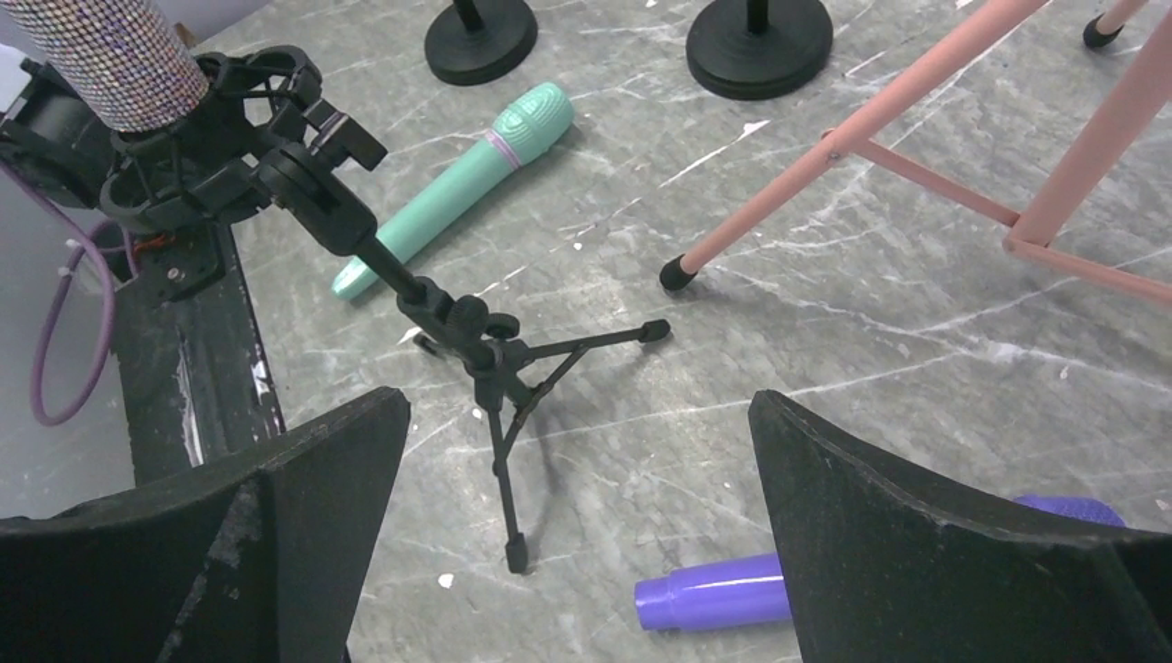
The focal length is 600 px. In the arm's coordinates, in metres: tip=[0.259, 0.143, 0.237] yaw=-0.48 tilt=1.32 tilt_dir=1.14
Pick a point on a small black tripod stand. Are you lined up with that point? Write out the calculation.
Small black tripod stand: at (474, 332)
Going straight down, the gripper lands at: (674, 527)
Error right in the image ≈ -0.067 m
Error up in the image ≈ 0.064 m
Image right, in the arm's axes = (cos(yaw), sin(yaw)) = (cos(-0.48), sin(-0.48)) = (0.887, -0.462)
Image up, in the arm's axes = (-sin(yaw), cos(yaw)) = (0.462, 0.887)
Move = error right × image right + error up × image up = -0.067 × (0.887, -0.462) + 0.064 × (0.462, 0.887) = (-0.030, 0.088) m
Target = tip + move = (0.259, 0.143) + (-0.030, 0.088) = (0.229, 0.231) m
Length of the move = √((-0.030)² + 0.088²) = 0.093 m
Lined up (within 0.02 m)? 0.093 ≥ 0.02, so no
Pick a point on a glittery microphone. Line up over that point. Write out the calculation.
Glittery microphone: at (108, 40)
Going straight down, the gripper lands at: (674, 527)
Error right in the image ≈ -0.142 m
Error up in the image ≈ 0.115 m
Image right, in the arm's axes = (cos(yaw), sin(yaw)) = (cos(-0.48), sin(-0.48)) = (0.887, -0.462)
Image up, in the arm's axes = (-sin(yaw), cos(yaw)) = (0.462, 0.887)
Move = error right × image right + error up × image up = -0.142 × (0.887, -0.462) + 0.115 × (0.462, 0.887) = (-0.073, 0.168) m
Target = tip + move = (0.259, 0.143) + (-0.073, 0.168) = (0.186, 0.311) m
Length of the move = √((-0.073)² + 0.168²) = 0.183 m
Lined up before moving (within 0.02 m)? 0.183 ≥ 0.02, so no
